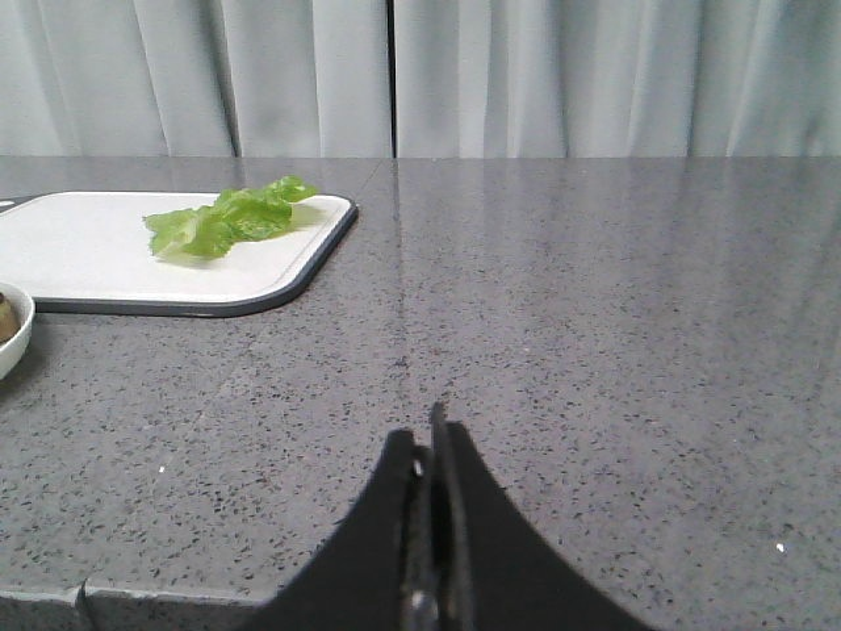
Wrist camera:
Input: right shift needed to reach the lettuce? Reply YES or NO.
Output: NO.
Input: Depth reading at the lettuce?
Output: 50.2 cm.
